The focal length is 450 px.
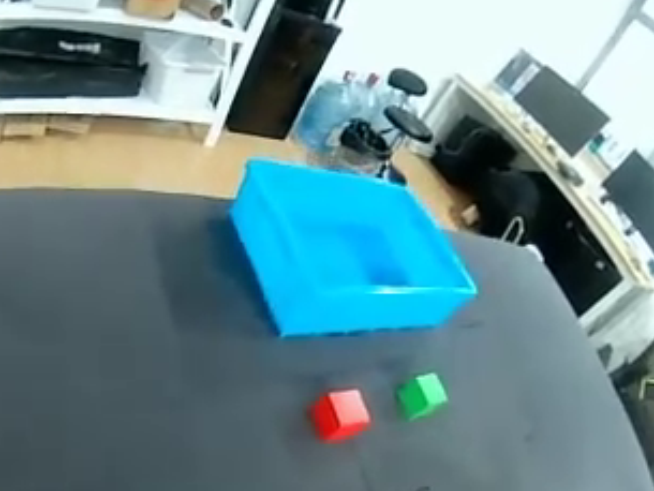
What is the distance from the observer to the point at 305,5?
6.136 feet

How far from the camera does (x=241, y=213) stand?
44.2 centimetres

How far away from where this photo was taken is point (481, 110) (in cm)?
283.8

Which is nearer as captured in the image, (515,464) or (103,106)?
(515,464)

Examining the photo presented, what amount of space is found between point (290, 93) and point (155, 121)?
64.1 cm

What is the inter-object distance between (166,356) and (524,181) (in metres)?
2.387

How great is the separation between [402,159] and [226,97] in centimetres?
138.2

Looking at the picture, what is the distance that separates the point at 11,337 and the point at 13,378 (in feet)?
0.111

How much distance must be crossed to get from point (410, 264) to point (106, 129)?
1621 millimetres

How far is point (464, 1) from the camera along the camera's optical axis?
7.455 feet

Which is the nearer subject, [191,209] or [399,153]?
[191,209]

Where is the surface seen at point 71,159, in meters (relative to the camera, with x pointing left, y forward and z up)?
(0.918, 1.484, 0.368)

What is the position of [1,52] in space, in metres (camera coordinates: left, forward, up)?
(1.112, 1.257, 0.814)

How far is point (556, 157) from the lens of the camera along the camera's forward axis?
7.747 feet

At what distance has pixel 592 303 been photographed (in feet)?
7.246

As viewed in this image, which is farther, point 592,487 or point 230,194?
point 230,194

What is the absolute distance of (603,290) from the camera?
2.161 meters

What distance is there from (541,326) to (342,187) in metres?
0.426

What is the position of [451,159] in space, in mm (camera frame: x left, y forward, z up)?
(-827, 2883, 587)

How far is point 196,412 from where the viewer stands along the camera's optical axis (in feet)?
0.951

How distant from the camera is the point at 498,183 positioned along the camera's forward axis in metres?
2.409

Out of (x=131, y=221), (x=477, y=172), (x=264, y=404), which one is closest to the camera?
(x=264, y=404)

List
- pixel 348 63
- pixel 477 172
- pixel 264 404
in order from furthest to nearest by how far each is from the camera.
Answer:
pixel 477 172
pixel 348 63
pixel 264 404
